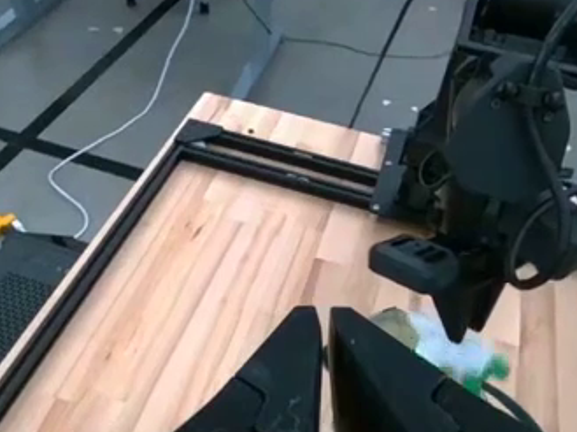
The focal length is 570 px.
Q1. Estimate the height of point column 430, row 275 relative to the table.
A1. 308 millimetres

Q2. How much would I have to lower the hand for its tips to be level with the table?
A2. 491 millimetres

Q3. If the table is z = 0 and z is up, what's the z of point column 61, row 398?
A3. 0 millimetres

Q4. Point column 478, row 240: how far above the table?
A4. 304 millimetres

